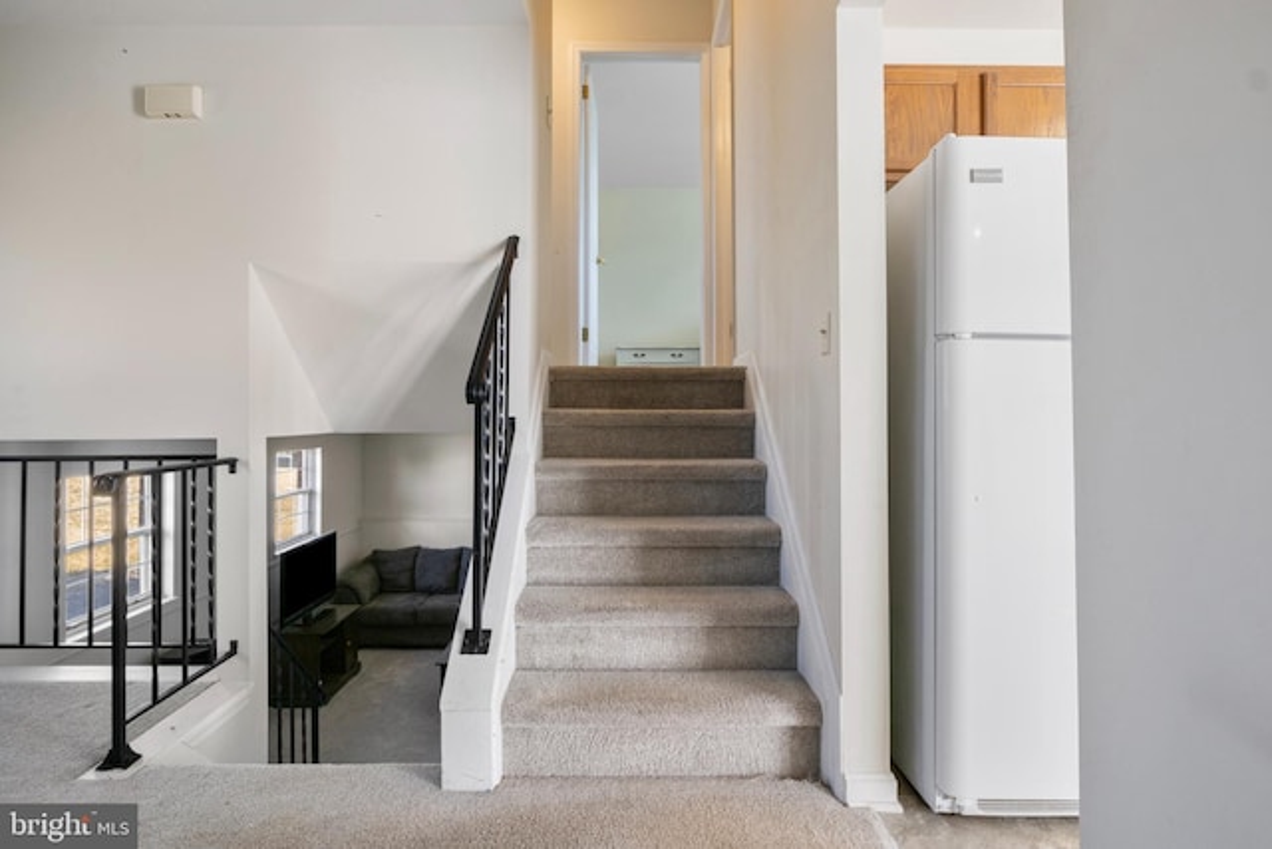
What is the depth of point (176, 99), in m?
2.48
